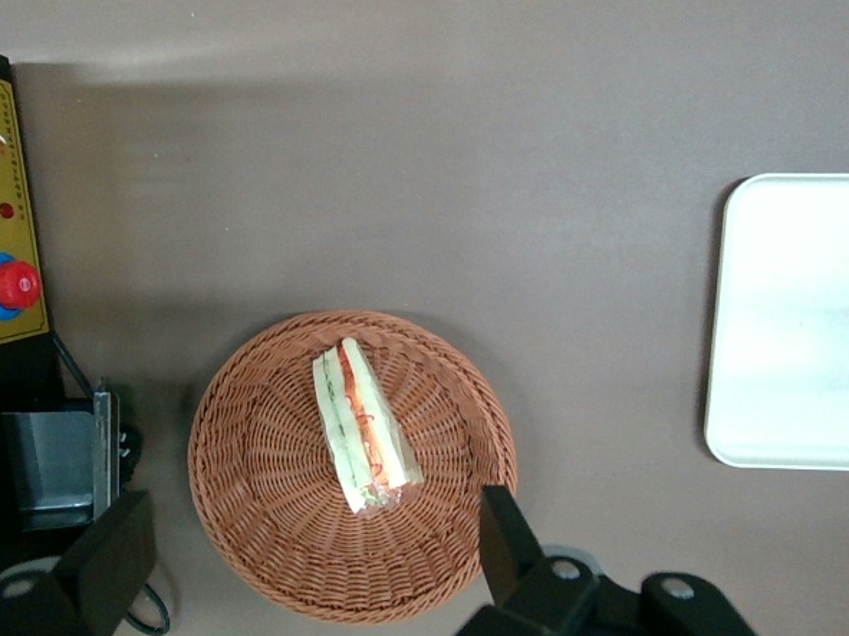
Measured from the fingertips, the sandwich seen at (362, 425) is 28.0 centimeters away.
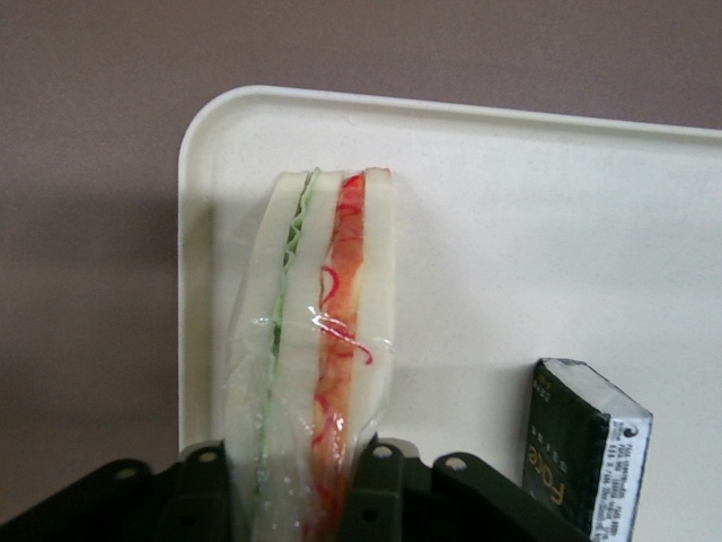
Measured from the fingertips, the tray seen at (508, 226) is 11.4 centimeters away.
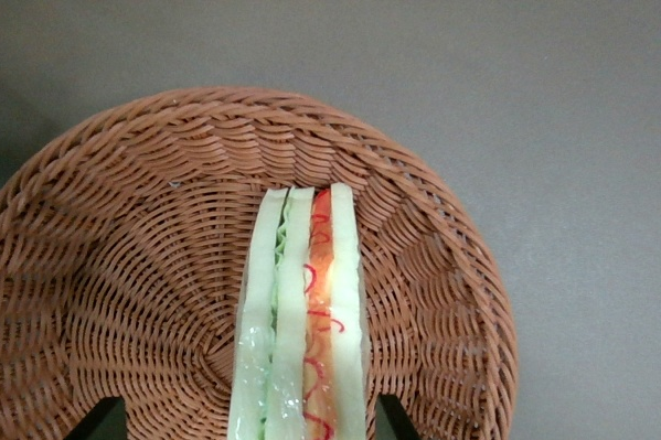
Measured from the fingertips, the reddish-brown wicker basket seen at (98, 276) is 14.9 centimeters away.
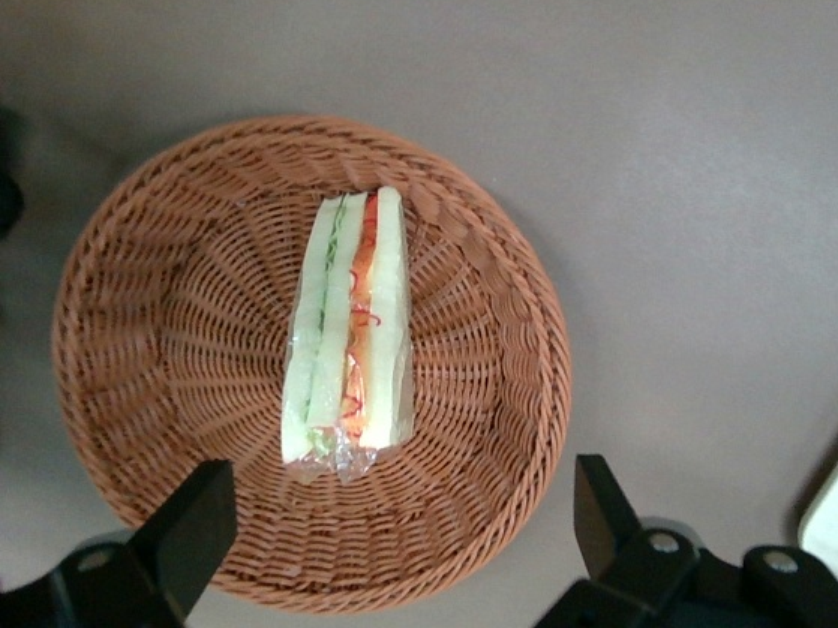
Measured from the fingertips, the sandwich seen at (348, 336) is 12.0 centimeters away.
